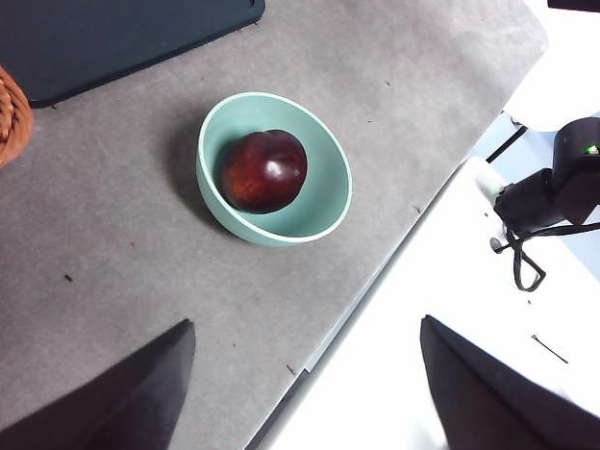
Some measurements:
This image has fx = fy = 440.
> what is distance of the surface at (x=219, y=260) to the camera
Give it in centimetres.
32.3 centimeters
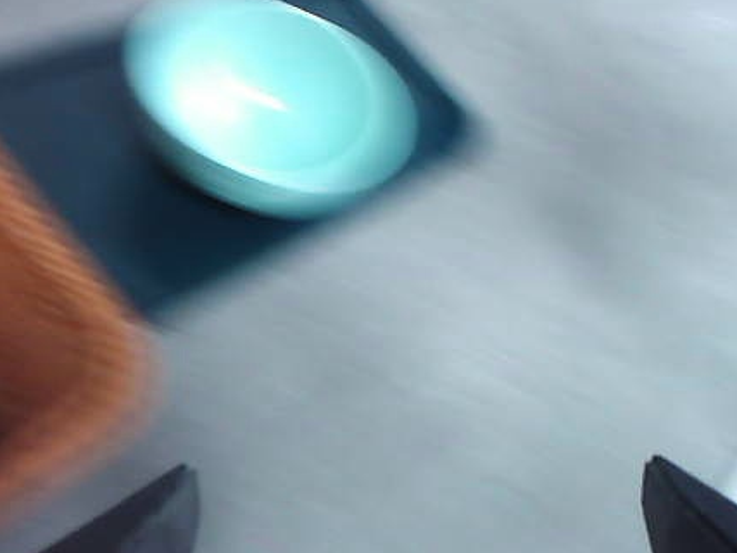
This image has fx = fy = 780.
> what is distance of the surface at (x=463, y=438) to the camera
Give it in centimetres.
38.4 centimeters
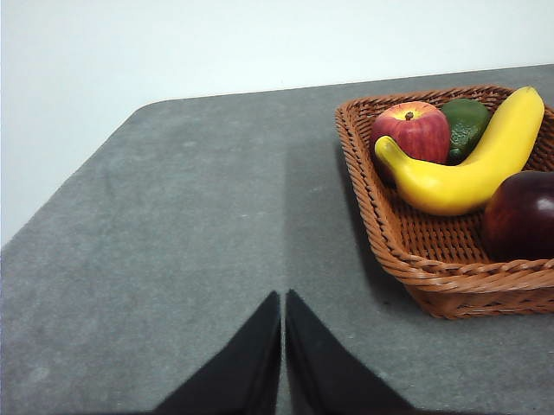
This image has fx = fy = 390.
> what is distance of the surface at (x=146, y=328) to the camera
Give it in centimetres.
26.9 centimeters
